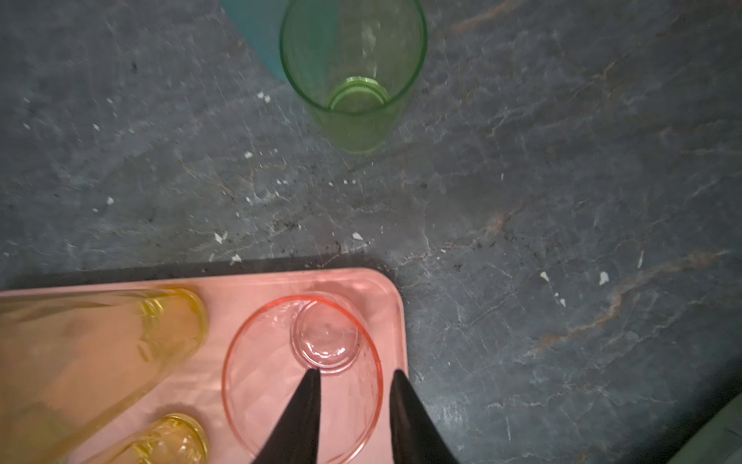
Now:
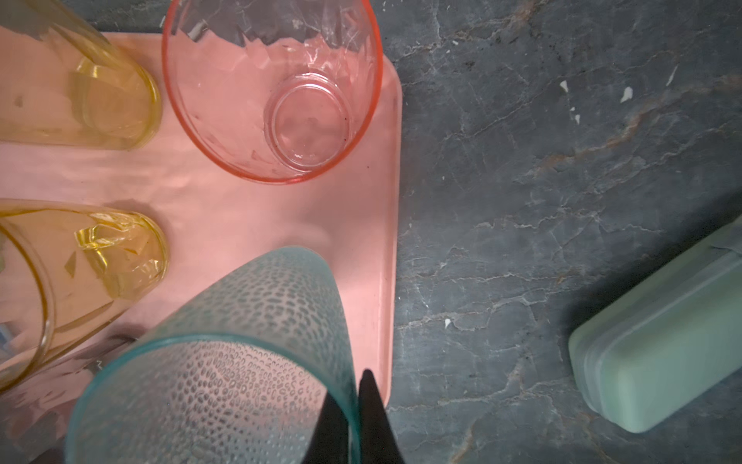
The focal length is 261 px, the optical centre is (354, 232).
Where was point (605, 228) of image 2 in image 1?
[615, 402]
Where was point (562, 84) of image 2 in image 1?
[542, 274]
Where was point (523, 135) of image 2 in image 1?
[516, 320]
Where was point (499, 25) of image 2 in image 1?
[477, 234]
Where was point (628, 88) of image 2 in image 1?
[604, 273]
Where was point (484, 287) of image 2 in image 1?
out of view
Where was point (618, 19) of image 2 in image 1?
[578, 220]
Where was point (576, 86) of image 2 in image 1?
[555, 275]
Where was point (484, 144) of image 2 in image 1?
[482, 330]
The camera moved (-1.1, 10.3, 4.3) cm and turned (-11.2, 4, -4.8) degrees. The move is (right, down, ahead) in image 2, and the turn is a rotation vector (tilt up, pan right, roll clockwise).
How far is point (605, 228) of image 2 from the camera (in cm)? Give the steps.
In image 1: (615, 402)
Lens distortion: small, but non-square pixels can throw off triangulation
Estimated depth ≈ 20.4 cm
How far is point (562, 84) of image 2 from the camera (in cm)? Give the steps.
In image 1: (542, 274)
Lens distortion: small, but non-square pixels can throw off triangulation
Estimated depth ≈ 19.0 cm
